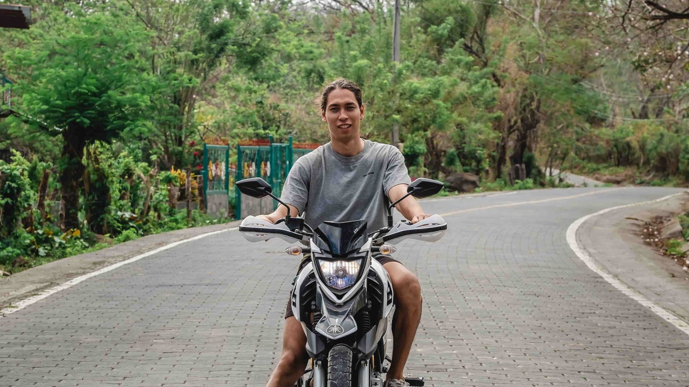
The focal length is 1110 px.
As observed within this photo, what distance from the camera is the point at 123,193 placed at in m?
22.5

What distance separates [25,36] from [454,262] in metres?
26.0

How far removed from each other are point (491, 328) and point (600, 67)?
45392 mm

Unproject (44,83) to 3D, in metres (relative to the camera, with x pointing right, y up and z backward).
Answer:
(-5.76, 2.12, -21.40)

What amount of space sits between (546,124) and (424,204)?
2550cm

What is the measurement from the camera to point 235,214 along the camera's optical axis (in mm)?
27021

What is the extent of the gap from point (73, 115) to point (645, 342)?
45.9 ft

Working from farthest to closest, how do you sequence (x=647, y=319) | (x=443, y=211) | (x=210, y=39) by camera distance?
1. (x=210, y=39)
2. (x=443, y=211)
3. (x=647, y=319)

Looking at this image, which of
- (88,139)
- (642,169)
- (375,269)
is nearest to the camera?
(375,269)

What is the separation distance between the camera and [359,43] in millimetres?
43869

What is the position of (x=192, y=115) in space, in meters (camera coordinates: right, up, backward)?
(-4.73, 2.43, -34.68)

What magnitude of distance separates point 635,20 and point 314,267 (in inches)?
676

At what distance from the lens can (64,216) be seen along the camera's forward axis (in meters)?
19.9

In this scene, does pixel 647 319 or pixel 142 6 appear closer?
pixel 647 319

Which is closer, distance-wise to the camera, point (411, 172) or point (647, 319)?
point (647, 319)

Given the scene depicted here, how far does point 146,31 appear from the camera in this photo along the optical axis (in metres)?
29.2

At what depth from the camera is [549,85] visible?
50701 mm

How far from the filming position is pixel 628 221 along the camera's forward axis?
27.5 metres

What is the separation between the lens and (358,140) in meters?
5.52

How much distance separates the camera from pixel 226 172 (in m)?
26.6

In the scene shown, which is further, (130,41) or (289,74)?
(289,74)

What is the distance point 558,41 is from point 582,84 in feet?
8.93

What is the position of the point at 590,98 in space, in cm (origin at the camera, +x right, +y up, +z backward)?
(1140, 440, -5190)
